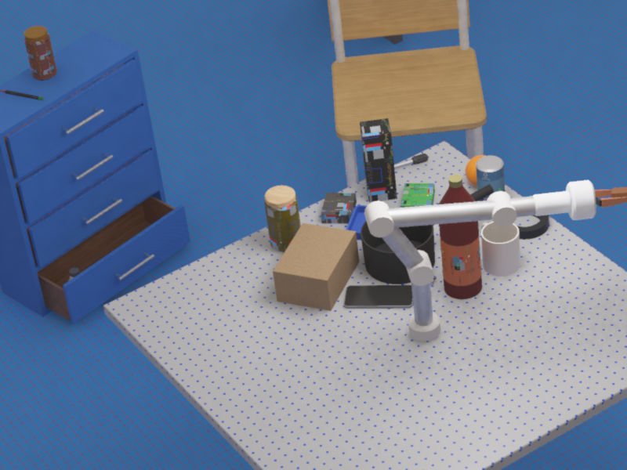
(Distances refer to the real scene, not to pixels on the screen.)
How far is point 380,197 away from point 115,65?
1232mm

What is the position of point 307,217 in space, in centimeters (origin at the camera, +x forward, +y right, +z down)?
(462.7, -1.4, -4.3)

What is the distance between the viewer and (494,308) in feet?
14.062

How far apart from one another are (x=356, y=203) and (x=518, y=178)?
57.95 inches

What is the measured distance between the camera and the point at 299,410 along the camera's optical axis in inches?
160.82

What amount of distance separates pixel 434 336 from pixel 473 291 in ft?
0.552

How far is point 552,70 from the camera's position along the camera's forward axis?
647.9 cm

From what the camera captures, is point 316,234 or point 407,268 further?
point 316,234

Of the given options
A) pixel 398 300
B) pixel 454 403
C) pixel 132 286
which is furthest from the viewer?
pixel 132 286

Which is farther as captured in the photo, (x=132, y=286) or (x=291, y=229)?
(x=132, y=286)

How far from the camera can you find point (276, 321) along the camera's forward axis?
14.199 ft

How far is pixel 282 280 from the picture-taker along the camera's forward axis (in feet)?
14.222

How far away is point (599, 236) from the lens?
573.9 centimetres

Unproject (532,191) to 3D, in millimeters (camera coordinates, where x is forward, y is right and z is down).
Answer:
(5949, 687, -136)

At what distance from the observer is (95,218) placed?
5.644 meters

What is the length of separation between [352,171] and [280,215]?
1.154 m

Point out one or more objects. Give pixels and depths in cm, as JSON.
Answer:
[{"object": "jar", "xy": [281, 216], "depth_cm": 445.6}]

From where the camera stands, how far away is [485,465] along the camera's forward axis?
3897mm
